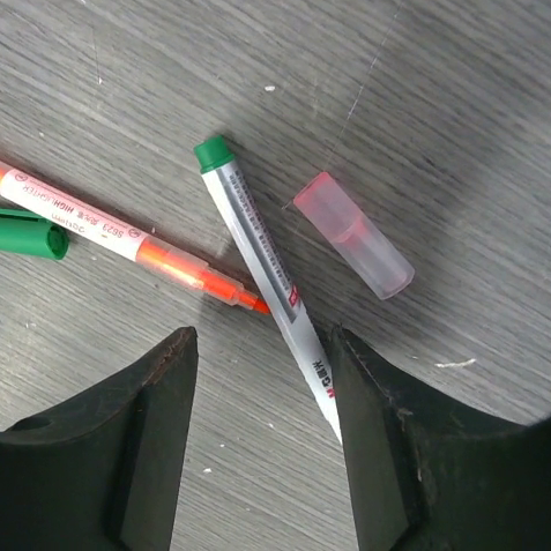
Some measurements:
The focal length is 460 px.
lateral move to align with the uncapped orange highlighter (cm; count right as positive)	-5.1
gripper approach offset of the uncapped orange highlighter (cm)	2.2
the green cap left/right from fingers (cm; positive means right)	-8.4
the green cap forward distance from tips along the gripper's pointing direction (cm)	2.5
